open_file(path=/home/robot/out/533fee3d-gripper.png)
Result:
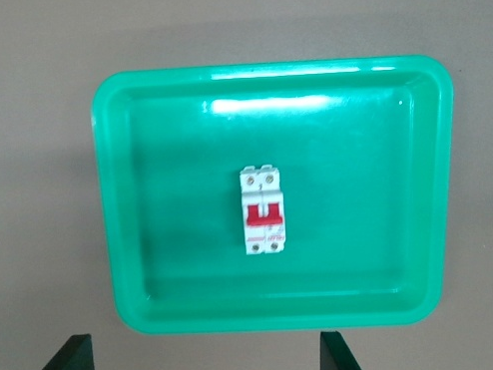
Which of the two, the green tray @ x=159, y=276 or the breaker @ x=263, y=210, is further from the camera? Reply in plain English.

The green tray is further away.

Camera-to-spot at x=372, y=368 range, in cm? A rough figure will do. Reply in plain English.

The camera is 43 cm from the spot at x=372, y=368.

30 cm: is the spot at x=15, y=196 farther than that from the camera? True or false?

true

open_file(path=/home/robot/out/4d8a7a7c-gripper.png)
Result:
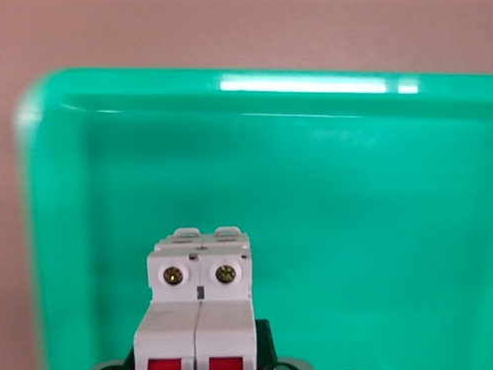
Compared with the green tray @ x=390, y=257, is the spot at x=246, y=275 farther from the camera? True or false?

false

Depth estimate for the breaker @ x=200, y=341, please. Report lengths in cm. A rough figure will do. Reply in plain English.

Somewhere near 12 cm.

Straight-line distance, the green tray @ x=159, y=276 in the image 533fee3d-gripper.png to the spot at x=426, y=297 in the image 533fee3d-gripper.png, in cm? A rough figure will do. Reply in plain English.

It comes to 28 cm.

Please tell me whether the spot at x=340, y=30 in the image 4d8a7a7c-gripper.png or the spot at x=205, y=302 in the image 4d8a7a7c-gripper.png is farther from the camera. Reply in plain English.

The spot at x=340, y=30 in the image 4d8a7a7c-gripper.png is more distant.

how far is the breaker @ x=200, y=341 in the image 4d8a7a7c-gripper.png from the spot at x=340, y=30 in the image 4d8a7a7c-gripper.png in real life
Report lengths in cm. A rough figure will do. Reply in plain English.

My estimate is 20 cm.

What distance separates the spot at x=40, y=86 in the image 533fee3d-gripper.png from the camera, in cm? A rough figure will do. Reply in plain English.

It's about 38 cm away.

